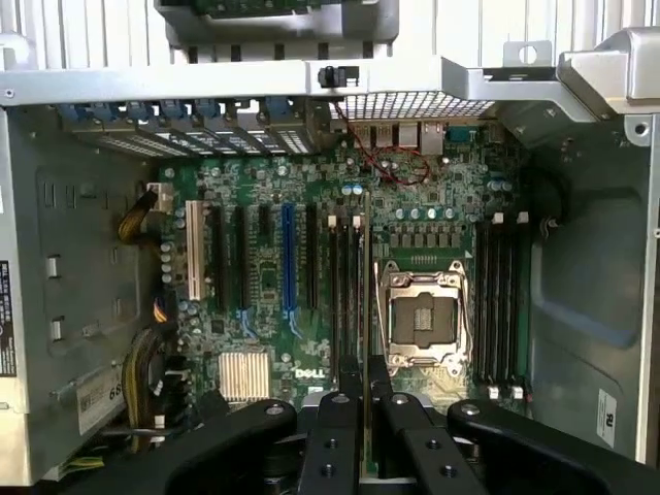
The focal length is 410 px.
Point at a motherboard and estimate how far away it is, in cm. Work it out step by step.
Position in the image: (301, 260)
Edges: (162, 261), (477, 267)
Size in the image = sqrt((477 - 162)^2 + (267 - 261)^2) = 315 px
Actual size: about 27.3 cm
Depth = focal length * actual size / size in the image = 410 * 27.3 / 315 = 35.5 cm
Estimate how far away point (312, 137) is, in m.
0.288
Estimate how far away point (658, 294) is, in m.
0.196
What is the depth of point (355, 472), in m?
0.075
